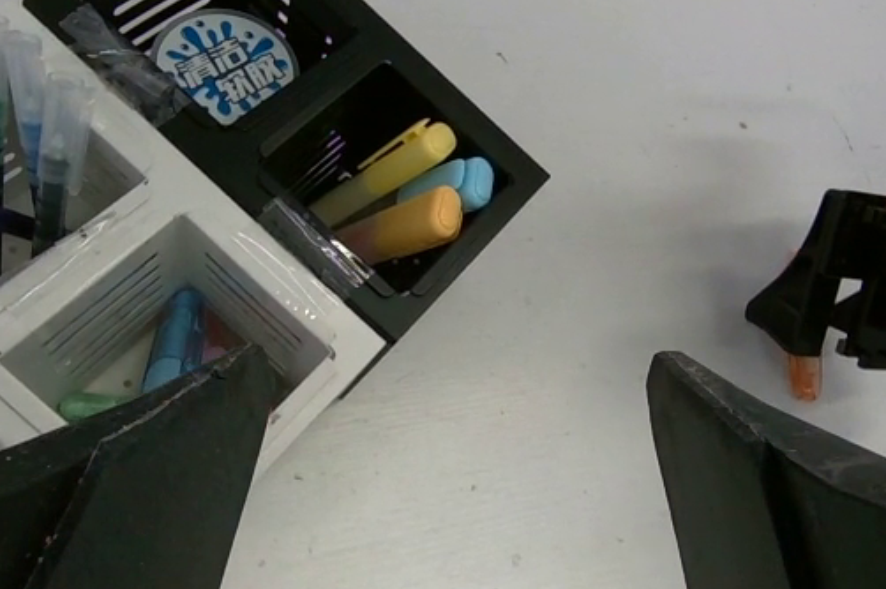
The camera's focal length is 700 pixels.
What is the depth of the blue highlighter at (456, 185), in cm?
31.0
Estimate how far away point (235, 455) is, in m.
0.13
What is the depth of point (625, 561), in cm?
40.1
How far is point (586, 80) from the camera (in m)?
0.51
